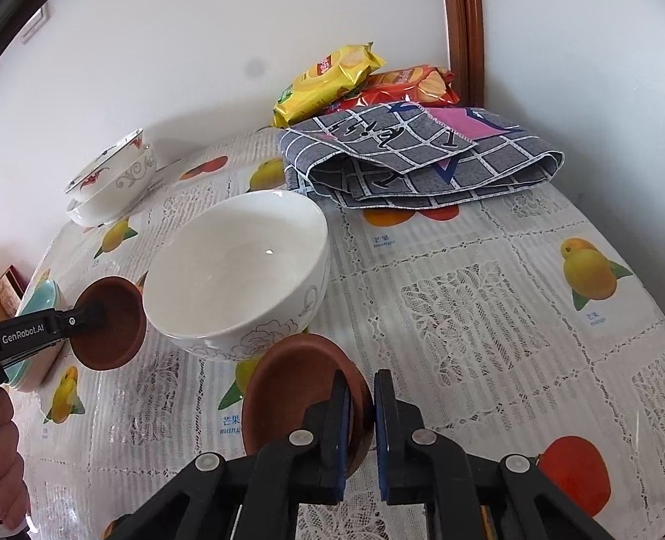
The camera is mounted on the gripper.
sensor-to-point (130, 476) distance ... 14cm
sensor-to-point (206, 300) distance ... 20cm
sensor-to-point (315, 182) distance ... 22cm
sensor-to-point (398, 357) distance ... 17cm
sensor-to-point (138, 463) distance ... 14cm
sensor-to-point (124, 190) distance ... 37cm
